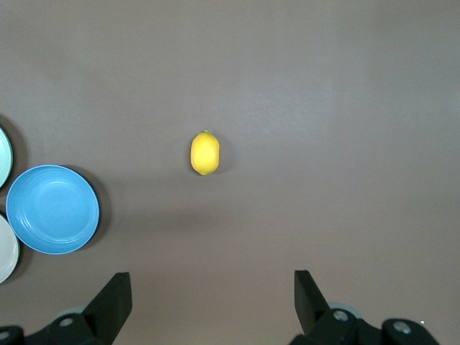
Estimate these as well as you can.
how far do the fingers have to go forward to get to the lemon
Round it.
roughly 40 cm
Is the lemon left or right of the gripper, and by how much? Round it.
4 cm to the left
